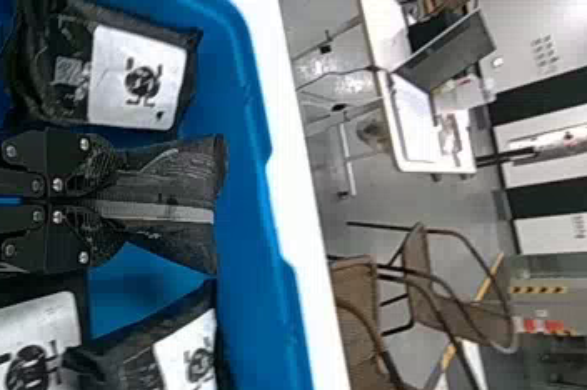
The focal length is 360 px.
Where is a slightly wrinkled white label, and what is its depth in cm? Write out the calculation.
Position in the image: (137, 62)
Opposite edges: (131, 127), (141, 38)
Span in pixels = sqrt((141 - 131)**2 + (127 - 38)**2) = 90 px
True span ~ 5.5 cm
Distance from the camera = focal length * true span / span in pixels = 360 * 5.5 / 90 = 22.0 cm
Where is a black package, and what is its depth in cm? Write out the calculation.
Position in the image: (100, 67)
Opposite edges: (2, 60), (195, 69)
Span in pixels = sqrt((195 - 2)**2 + (69 - 60)**2) = 193 px
True span ~ 11.6 cm
Distance from the camera = focal length * true span / span in pixels = 360 * 11.6 / 193 = 21.6 cm
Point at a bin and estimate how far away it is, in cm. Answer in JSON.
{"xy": [277, 305], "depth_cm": 26.3}
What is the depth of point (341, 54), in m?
2.60
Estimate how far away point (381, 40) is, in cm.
101.2
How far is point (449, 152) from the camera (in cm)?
135.0
